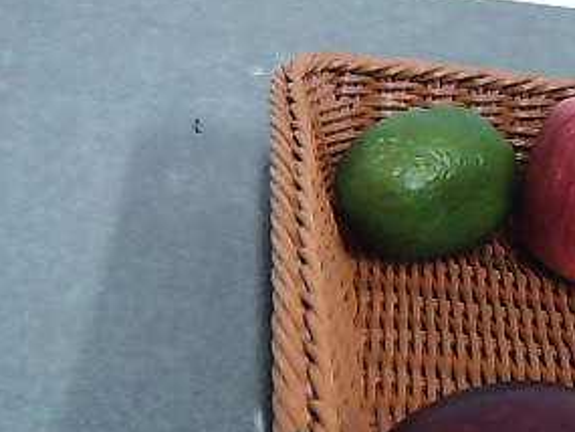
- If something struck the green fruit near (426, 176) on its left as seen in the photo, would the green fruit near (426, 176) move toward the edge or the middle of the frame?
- The edge.
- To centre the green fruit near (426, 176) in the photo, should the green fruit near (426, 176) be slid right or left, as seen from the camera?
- Left.
